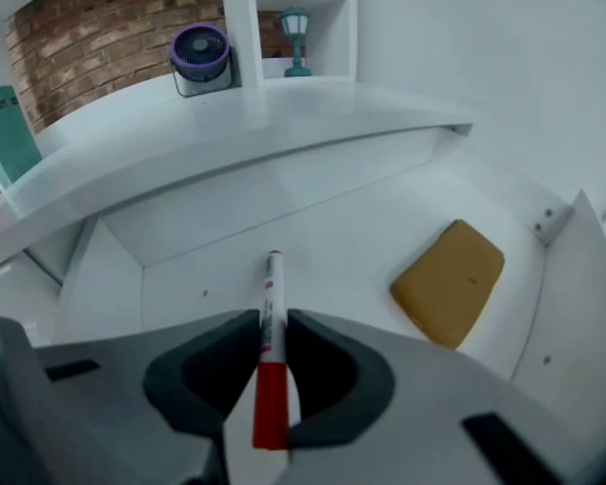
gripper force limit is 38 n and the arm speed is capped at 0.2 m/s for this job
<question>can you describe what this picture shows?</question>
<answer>a gripper holds a red and white marker over an open white drawer with a brownish-yellow block in it, with a small fan and a little lantern on the white surface behind.</answer>
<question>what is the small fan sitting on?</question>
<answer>the white shelf</answer>
<question>What margin of depth does the spot at (x=286, y=82) have over the spot at (x=433, y=270)?</question>
<answer>That's about 0.174 m.</answer>
<question>In terms of distance to the camera, which is greater: the spot at (x=314, y=72) or the red-capped pen at (x=269, y=341)?</question>
<answer>The more distant is the spot at (x=314, y=72).</answer>
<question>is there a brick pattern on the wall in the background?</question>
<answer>yes, there is</answer>
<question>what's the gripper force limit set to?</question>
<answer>38 n</answer>
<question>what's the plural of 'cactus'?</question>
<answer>cacti or cactuses</answer>
